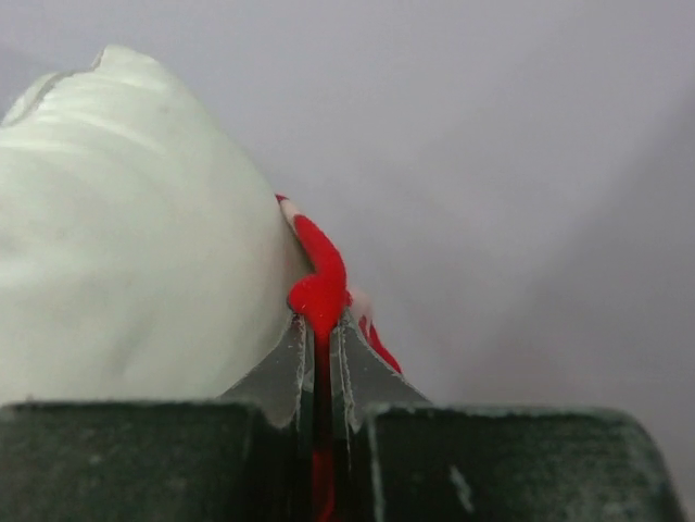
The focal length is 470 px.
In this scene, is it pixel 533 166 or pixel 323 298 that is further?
pixel 533 166

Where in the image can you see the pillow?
(67, 250)

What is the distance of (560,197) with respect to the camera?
1.730 ft

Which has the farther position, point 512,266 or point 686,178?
point 512,266

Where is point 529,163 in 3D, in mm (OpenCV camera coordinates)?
(198, -106, 518)

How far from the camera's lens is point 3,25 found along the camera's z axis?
0.58 m

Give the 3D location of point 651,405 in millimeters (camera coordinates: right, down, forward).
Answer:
(396, 188, 623)

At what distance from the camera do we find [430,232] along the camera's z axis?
1.908ft

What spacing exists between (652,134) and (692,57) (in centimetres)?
7.2

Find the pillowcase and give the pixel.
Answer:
(317, 288)

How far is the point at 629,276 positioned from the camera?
1.810 ft

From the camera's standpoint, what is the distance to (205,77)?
0.56 m

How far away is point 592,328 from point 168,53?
2.026ft

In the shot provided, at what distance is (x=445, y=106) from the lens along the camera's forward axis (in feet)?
1.68

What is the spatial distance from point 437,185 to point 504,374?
28.6 cm

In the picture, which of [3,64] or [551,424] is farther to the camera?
[3,64]

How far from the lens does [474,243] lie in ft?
1.89

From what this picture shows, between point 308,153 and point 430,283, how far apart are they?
0.23m

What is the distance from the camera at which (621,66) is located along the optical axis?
0.46 meters
